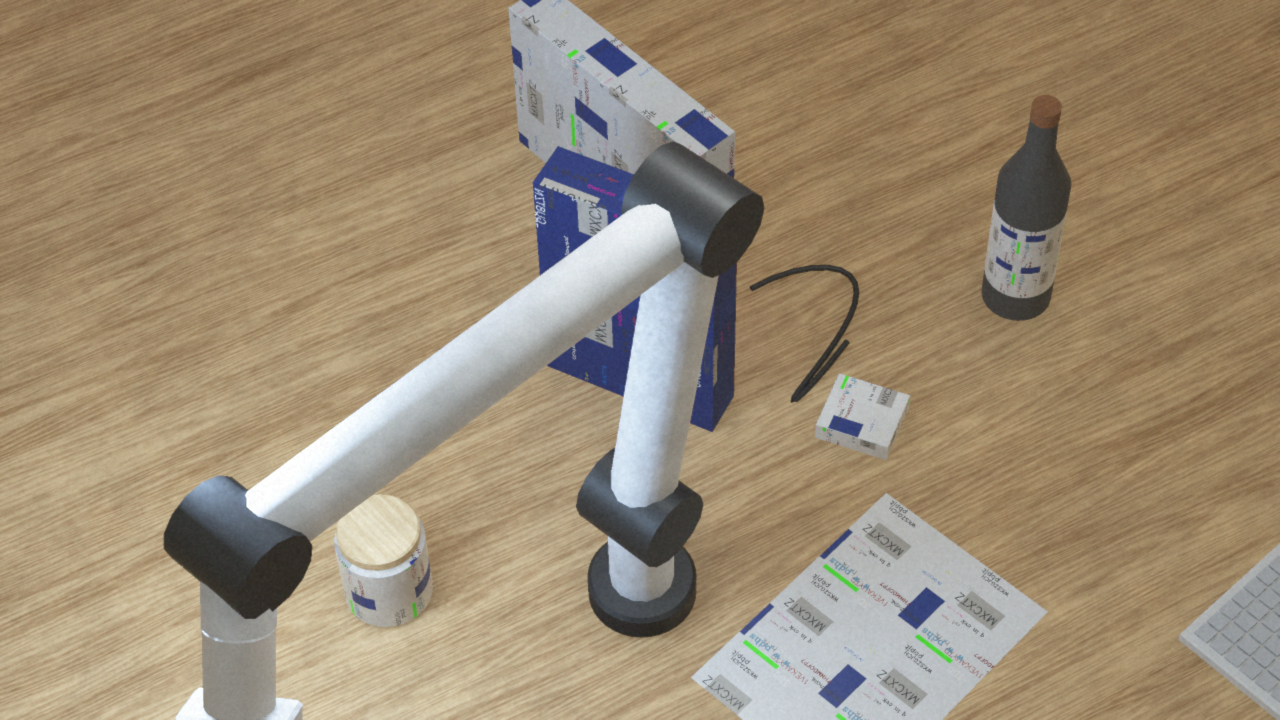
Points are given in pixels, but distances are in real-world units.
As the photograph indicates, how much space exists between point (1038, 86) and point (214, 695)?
132.4 cm

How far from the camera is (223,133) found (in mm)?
2939

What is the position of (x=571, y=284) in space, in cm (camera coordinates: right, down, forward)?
(-5.7, -6.3, 211.8)

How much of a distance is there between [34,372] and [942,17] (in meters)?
1.136

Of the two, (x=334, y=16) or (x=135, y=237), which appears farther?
(x=334, y=16)

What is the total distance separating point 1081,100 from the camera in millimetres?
2947

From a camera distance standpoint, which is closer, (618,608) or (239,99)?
(618,608)

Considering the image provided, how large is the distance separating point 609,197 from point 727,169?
0.239m

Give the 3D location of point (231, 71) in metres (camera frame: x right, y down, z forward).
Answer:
(-0.482, -0.340, 2.998)

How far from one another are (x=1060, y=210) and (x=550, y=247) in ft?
1.738

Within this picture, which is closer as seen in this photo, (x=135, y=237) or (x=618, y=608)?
(x=618, y=608)

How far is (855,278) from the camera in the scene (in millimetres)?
2788

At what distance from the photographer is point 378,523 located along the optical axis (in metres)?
2.470

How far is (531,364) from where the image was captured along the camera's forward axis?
2117 millimetres

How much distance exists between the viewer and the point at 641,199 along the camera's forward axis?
2149mm

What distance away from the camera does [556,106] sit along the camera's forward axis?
2.797 meters

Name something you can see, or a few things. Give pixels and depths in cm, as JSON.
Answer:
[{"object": "box", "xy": [862, 416], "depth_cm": 265.1}]

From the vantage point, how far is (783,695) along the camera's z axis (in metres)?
2.482
